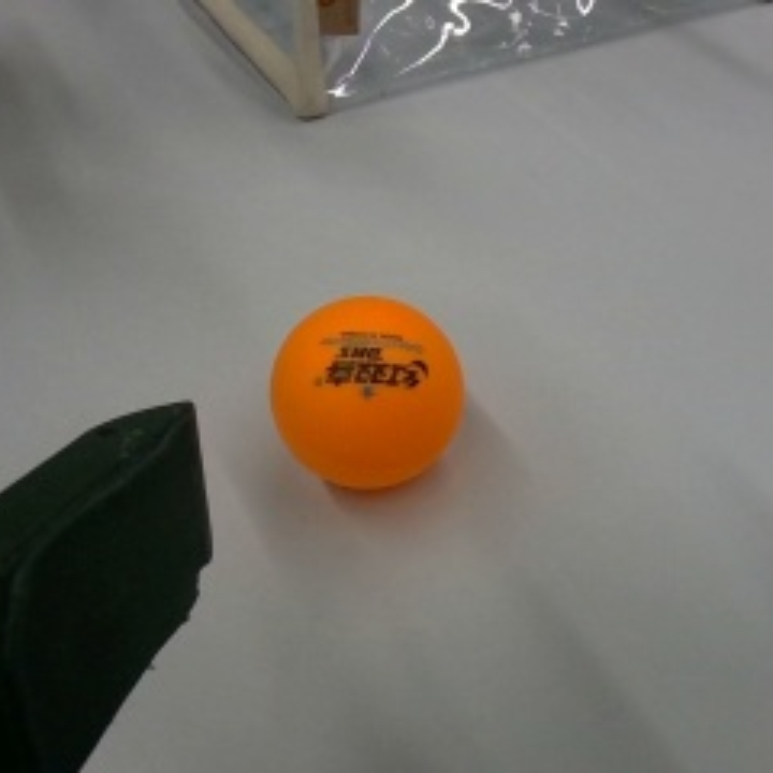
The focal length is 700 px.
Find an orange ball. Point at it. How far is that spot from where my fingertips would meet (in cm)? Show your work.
Where the fingertips would meet: pixel (540, 426), depth ≈ 11.2 cm
Orange ball: pixel (365, 388), depth ≈ 12.7 cm
Ahead = object depth − fingertip depth = 12.7 − 11.2 = 1.5 cm
Right of the fingertips ≈ -3.1 cm
Down from the fingertips ≈ -0.6 cm
Straight-line distance = √(ahead² + right² + down²) = √(1.5² + (-3.1)² + (-0.6)²) = 3.5 cm
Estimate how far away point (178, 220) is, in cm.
21.4
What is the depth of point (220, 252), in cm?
20.6
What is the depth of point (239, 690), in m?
0.129
